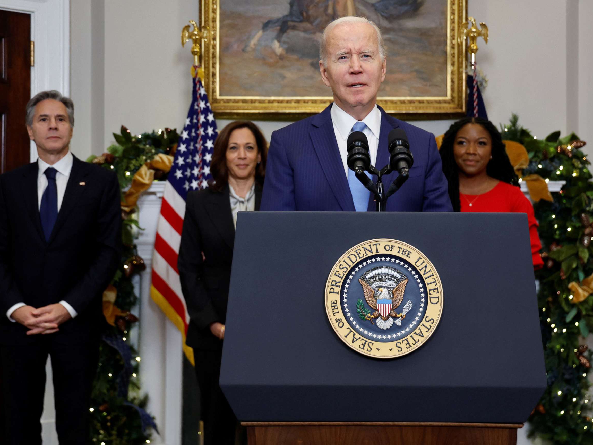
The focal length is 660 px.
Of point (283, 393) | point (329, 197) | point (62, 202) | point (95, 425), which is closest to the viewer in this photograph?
point (283, 393)

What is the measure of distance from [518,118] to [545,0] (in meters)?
0.86

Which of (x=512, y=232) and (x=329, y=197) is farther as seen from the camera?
(x=329, y=197)

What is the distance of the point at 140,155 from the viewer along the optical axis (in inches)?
165

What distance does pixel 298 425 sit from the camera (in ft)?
4.14

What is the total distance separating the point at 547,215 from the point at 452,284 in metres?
3.15

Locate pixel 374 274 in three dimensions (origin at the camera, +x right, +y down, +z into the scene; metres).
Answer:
(0.15, 0.10, 1.27)

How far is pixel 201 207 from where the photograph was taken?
128 inches

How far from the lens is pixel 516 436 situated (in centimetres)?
124

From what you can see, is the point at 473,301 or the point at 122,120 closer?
the point at 473,301

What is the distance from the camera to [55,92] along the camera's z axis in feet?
11.3

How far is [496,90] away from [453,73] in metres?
0.36

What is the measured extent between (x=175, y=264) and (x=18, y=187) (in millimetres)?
1142

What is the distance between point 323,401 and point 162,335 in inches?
129

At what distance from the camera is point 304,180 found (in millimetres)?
1712

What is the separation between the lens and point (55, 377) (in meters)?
3.18

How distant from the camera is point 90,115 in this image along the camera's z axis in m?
4.56

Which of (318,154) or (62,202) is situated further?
(62,202)

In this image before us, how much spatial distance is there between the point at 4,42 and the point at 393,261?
3.78 metres

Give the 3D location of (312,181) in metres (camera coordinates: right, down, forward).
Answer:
(0.04, -0.11, 1.70)

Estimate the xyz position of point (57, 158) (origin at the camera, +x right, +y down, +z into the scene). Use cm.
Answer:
(-121, -33, 335)

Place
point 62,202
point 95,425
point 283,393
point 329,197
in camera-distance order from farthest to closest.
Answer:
point 95,425 > point 62,202 > point 329,197 > point 283,393

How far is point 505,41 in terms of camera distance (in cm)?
465
